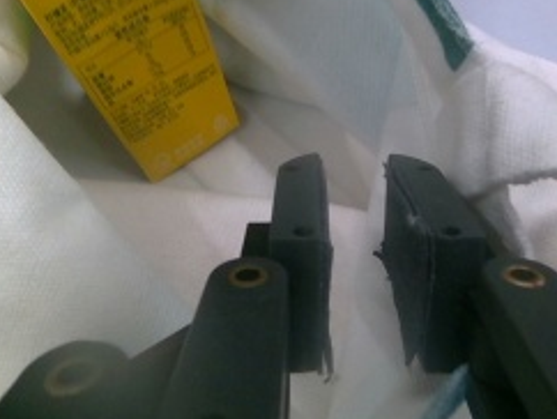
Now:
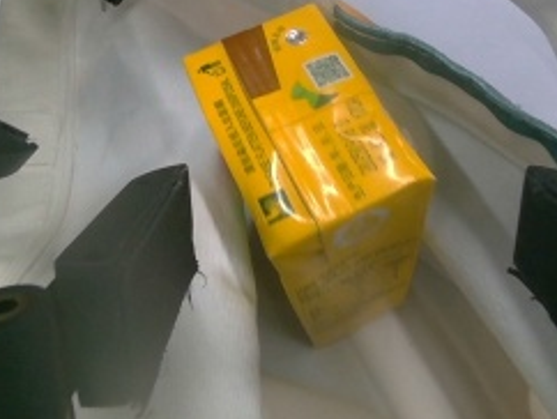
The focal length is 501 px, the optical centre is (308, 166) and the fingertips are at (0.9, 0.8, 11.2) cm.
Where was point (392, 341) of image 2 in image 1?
[232, 161]
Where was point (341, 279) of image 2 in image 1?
[111, 26]
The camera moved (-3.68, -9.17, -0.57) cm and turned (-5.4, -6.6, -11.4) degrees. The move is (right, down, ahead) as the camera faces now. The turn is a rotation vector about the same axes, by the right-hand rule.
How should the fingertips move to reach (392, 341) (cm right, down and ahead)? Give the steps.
In image 1: (232, 161)
Lens distortion: small
Without the rotation = (232, 161) rotated by (5.4, 6.6, 11.4) degrees = (297, 105)
Shift in y = 105 - 341 = -236 px
Pixels from centre = 105 - 166 = -61 px
Depth = (focal length * move down - pixels from centre * move ahead) / shift = (501 * (-9.17) - (-61) * (-0.57)) / (-236) = (-4594.17 - 34.77) / (-236) = -4628.94 / (-236) = 19.6 cm
Right of the camera = (x - centre x) * depth / focal length = (392 - 308) * 19.6 / 501 = 3.3 cm
Down from the camera = (y - centre y) * depth / focal length = (341 - 166) * 19.6 / 501 = 6.8 cm
Offset = (right, down, depth) - fingertips = (3.3, 6.8, 19.6) - (0.9, 0.8, 11.2) = (2.4, 6.0, 8.4) cm
Would closing now pinch that exact spot? no
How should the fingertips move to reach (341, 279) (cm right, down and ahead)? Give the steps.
In image 1: (111, 26)
Lens distortion: small
Without the rotation = (111, 26) rotated by (5.4, 6.6, 11.4) degrees = (205, -51)
Shift in y = -51 - 279 = -330 px
Pixels from centre = -51 - 166 = -217 px
Depth = (focal length * move down - pixels from centre * move ahead) / shift = (501 * (-9.17) - (-217) * (-0.57)) / (-330) = (-4594.17 - 123.69) / (-330) = -4717.86 / (-330) = 14.3 cm
Right of the camera = (x - centre x) * depth / focal length = (341 - 308) * 14.3 / 501 = 0.9 cm
Down from the camera = (y - centre y) * depth / focal length = (279 - 166) * 14.3 / 501 = 3.2 cm
Offset = (right, down, depth) - fingertips = (0.9, 3.2, 14.3) - (0.9, 0.8, 11.2) = (0.0, 2.4, 3.1) cm
Would closing now pinch that exact spot? no
